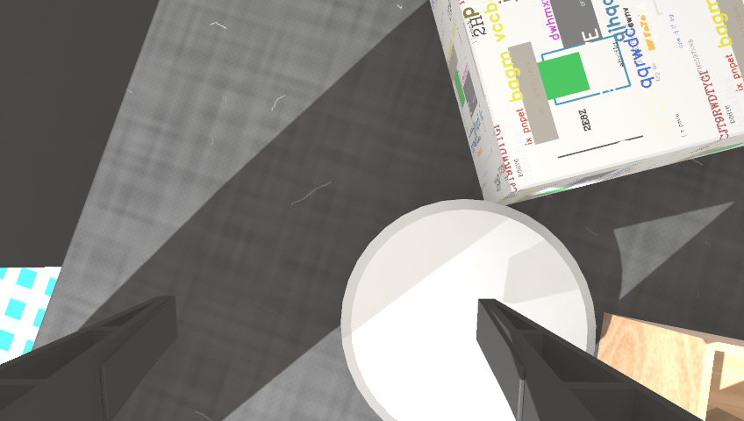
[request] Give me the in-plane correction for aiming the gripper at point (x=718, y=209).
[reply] Right by 14.9 cm; up by 2.3 cm.
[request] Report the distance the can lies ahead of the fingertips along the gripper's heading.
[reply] 1.9 cm.
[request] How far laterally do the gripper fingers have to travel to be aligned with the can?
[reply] Right by 3.5 cm.
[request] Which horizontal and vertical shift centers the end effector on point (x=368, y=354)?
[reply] Right by 1.2 cm; down by 2.0 cm.
